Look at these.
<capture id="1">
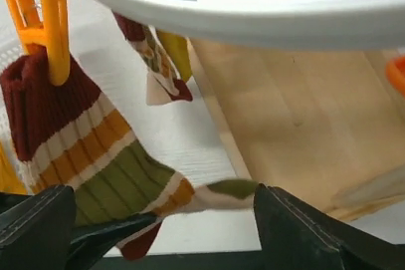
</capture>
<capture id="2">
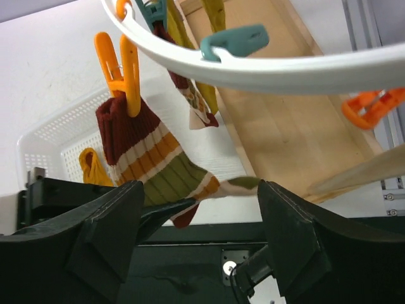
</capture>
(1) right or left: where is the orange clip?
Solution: Left
